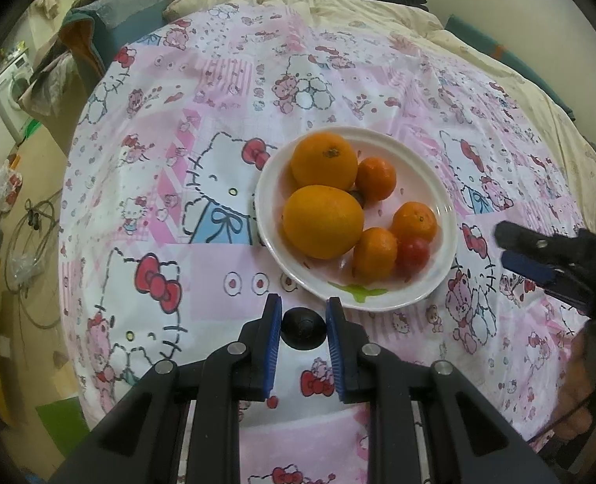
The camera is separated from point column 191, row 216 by 18.8 centimetres.
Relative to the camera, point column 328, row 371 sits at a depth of 16.1 centimetres.
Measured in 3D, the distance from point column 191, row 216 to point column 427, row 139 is 30.9 centimetres.
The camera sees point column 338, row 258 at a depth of 20.3 centimetres.
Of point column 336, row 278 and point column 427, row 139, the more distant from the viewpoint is point column 427, row 139.
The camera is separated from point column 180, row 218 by 18.5 centimetres.
